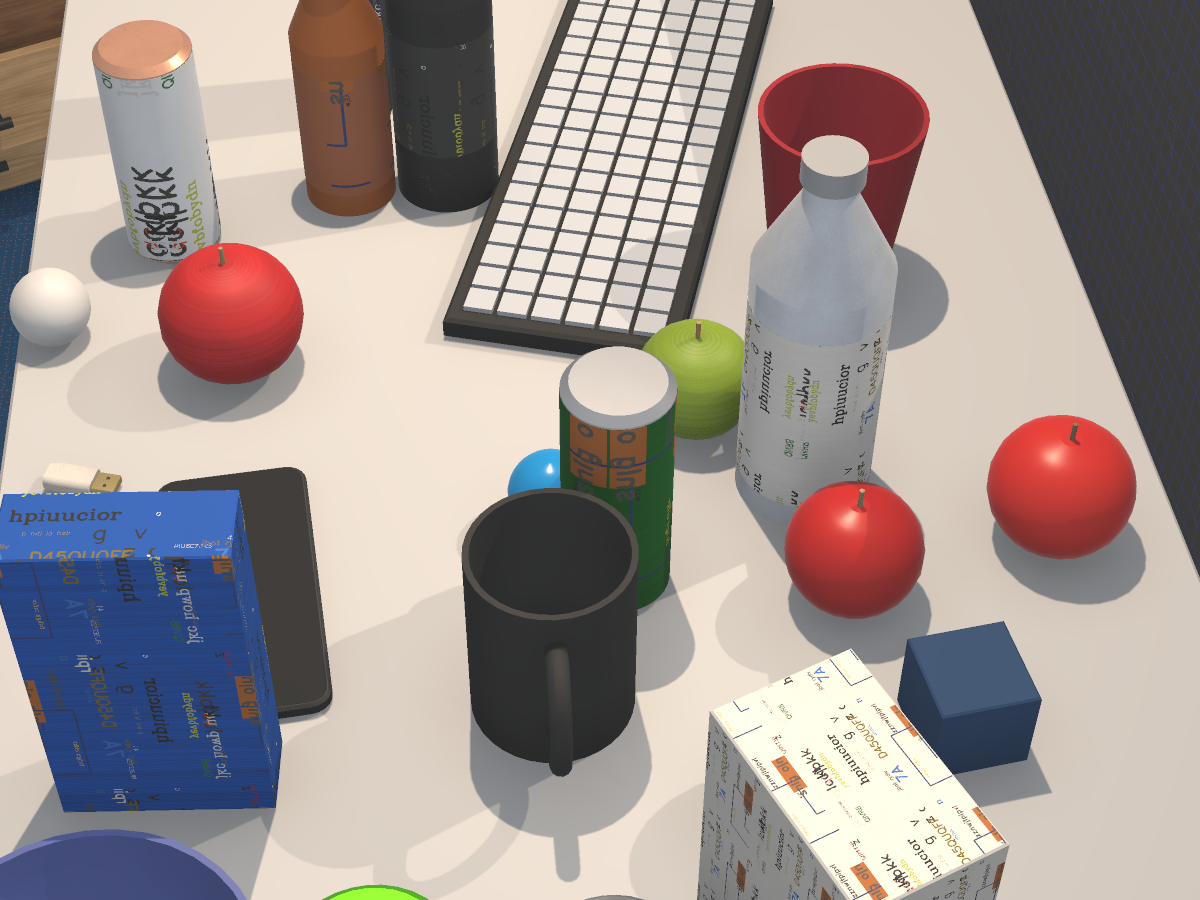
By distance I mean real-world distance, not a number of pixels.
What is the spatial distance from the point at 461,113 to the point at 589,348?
16.0 cm

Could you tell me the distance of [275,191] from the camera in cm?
124.6

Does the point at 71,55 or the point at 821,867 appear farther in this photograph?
the point at 71,55

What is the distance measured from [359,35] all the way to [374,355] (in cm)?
17.6

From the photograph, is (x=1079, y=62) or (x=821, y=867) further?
(x=1079, y=62)

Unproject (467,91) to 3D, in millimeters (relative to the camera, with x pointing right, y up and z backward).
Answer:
(-74, 201, -1176)

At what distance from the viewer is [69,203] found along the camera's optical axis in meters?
1.24

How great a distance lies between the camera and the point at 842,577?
0.98 meters

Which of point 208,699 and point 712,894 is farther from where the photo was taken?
point 208,699

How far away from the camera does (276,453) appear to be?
109.3 cm

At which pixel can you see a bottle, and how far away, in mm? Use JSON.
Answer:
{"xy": [814, 337], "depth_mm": 966}

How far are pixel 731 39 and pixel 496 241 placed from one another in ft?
0.80

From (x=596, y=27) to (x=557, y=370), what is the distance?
1.003ft

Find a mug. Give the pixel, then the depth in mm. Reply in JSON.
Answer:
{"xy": [551, 653], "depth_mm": 887}

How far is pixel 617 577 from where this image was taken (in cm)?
95.1

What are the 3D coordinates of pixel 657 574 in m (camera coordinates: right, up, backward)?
(0.028, -0.060, -1.004)

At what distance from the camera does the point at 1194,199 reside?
3.946 feet

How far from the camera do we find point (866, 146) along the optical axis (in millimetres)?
1169

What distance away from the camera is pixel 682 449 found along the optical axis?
43.15 inches
